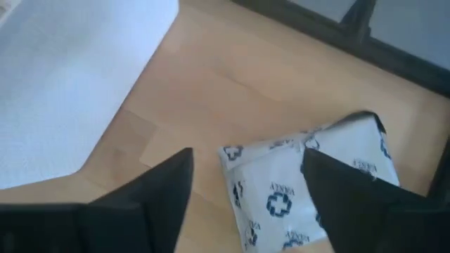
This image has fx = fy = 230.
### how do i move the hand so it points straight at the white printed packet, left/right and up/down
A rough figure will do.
right by 2 inches, then down by 4 inches

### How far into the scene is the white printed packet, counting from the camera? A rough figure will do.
approximately 9 inches

